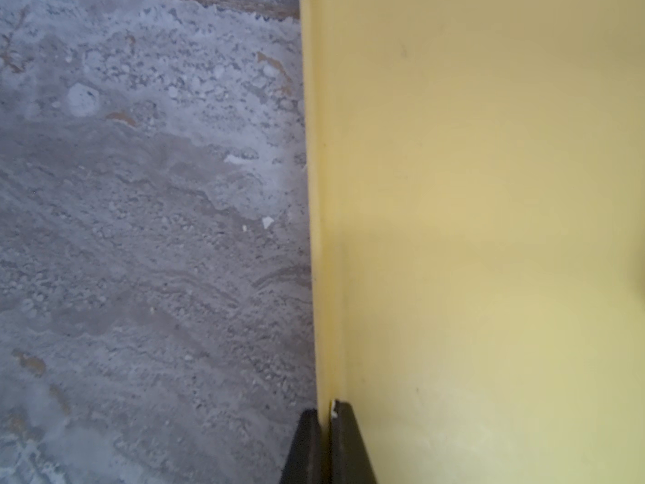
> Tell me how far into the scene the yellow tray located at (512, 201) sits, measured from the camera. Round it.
Roughly 4 inches from the viewpoint.
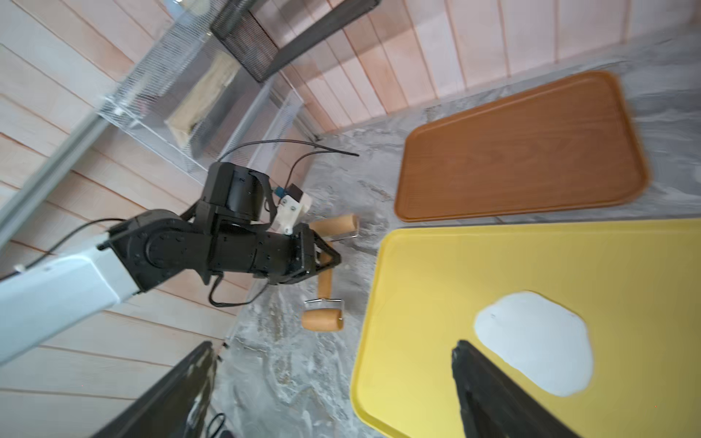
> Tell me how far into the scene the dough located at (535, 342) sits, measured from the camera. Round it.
Roughly 11 inches from the viewpoint.
